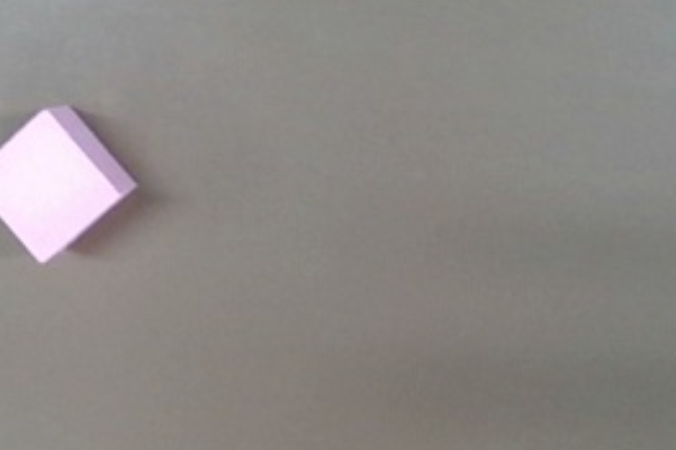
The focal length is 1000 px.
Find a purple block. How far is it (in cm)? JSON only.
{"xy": [50, 178], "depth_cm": 54.2}
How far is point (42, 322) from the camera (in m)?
0.62
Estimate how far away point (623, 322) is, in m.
0.60
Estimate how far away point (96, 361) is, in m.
0.62
